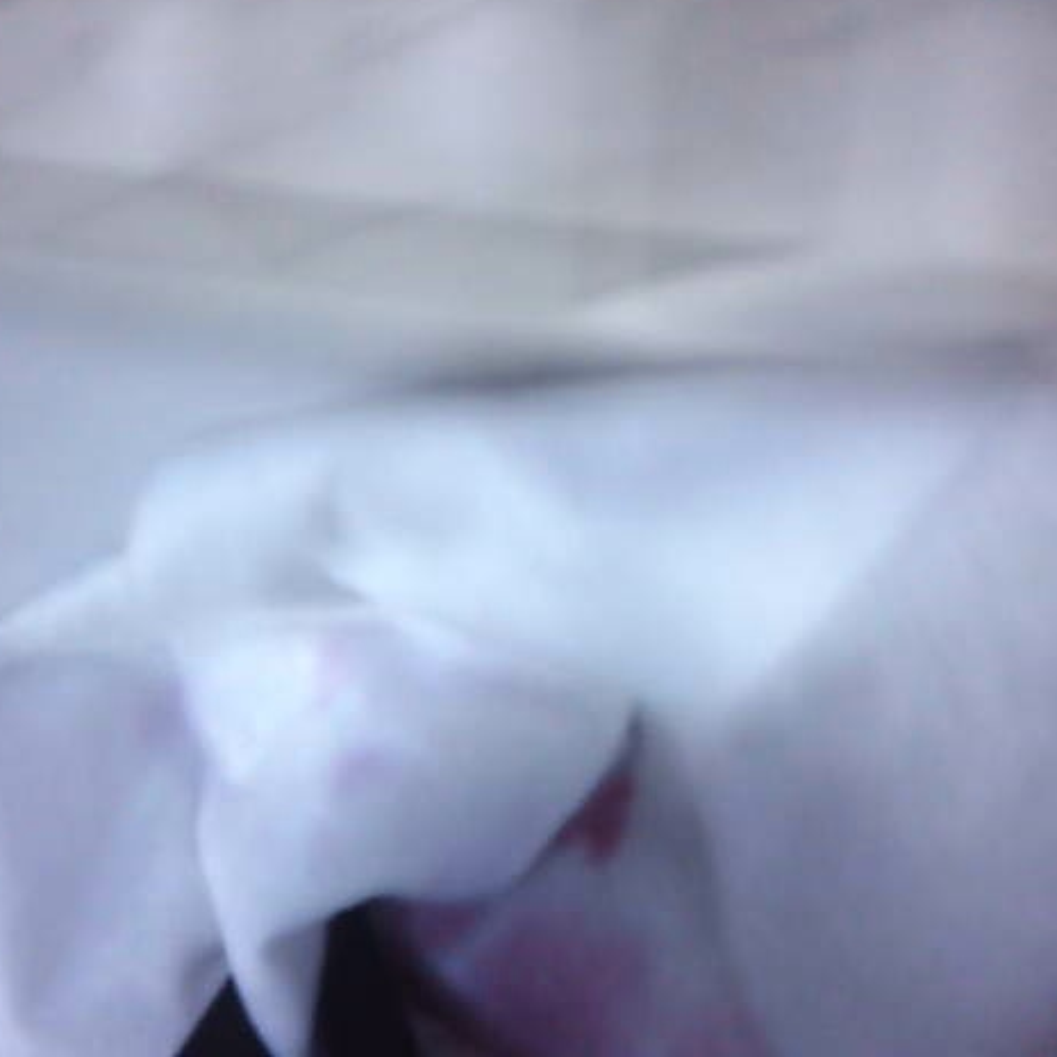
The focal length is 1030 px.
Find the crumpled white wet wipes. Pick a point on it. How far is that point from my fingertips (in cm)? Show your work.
Where the fingertips would meet: pixel (318, 910), depth ≈ 9.6 cm
Crumpled white wet wipes: pixel (426, 651), depth ≈ 11.3 cm
Ahead = object depth - fingertip depth = 11.3 - 9.6 = 1.7 cm
Right of the fingertips ≈ 1.0 cm
Down from the fingertips ≈ -2.2 cm
Total distance = √(ahead² + right² + down²) = √(1.7² + 1.0² + (-2.2)²) = 3.0 cm
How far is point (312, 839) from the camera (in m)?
0.104
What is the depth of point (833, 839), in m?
0.110
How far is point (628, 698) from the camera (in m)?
0.114
